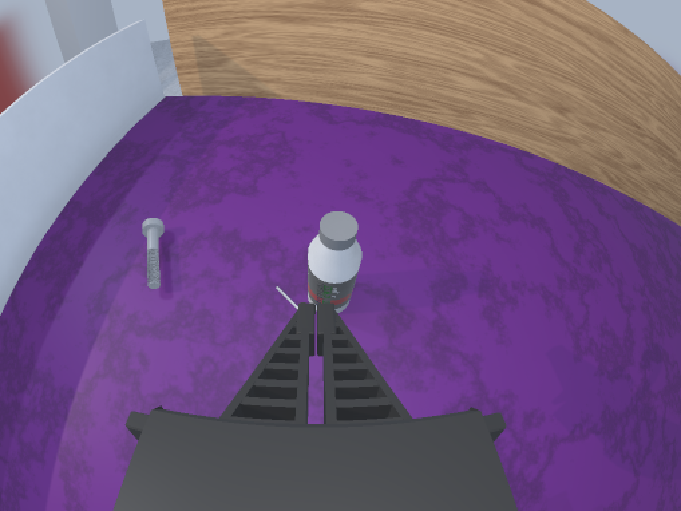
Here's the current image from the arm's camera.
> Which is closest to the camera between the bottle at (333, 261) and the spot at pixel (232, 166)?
bottle at (333, 261)
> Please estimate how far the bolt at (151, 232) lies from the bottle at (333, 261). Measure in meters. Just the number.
0.256
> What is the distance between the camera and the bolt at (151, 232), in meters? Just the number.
0.333
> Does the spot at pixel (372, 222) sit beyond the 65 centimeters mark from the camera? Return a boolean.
False
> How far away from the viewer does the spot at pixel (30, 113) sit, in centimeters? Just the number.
24.6
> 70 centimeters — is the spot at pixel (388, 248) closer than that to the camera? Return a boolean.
True
